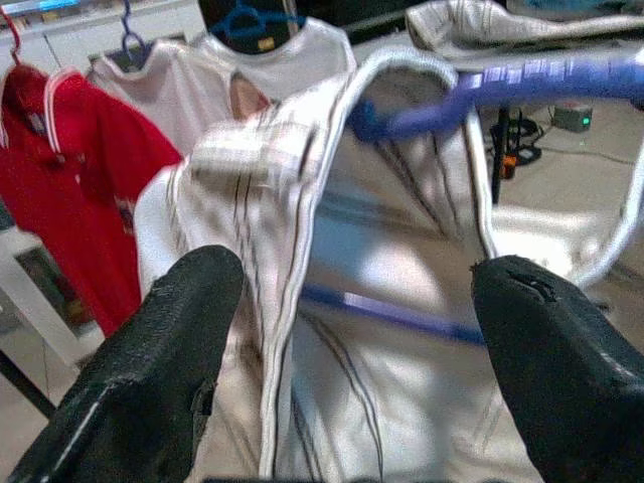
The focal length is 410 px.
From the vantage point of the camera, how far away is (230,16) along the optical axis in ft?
2.24

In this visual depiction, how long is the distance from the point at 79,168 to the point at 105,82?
14.8cm

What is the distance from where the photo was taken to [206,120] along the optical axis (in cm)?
64.9

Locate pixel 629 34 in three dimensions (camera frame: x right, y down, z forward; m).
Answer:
(0.423, -0.293, 0.570)

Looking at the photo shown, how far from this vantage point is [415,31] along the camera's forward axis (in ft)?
2.20

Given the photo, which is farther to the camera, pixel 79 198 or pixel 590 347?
pixel 79 198

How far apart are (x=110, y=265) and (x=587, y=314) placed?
0.78m

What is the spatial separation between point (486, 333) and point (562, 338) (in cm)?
3.0

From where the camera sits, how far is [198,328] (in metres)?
0.07

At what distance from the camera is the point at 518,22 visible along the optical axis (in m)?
0.61

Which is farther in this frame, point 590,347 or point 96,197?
point 96,197

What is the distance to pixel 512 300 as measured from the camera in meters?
0.08

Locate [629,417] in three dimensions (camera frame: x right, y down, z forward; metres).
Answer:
(0.043, 0.025, 0.058)

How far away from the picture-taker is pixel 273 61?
70.6 centimetres

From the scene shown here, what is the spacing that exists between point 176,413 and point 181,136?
0.67 metres

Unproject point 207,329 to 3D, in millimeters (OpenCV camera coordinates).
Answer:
(-23, 17, 79)

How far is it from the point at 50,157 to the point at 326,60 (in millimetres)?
458

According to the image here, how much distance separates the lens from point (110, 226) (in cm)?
67.1

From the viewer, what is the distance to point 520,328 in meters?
0.08

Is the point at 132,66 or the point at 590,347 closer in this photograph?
the point at 590,347

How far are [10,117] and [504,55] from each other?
29.08 inches
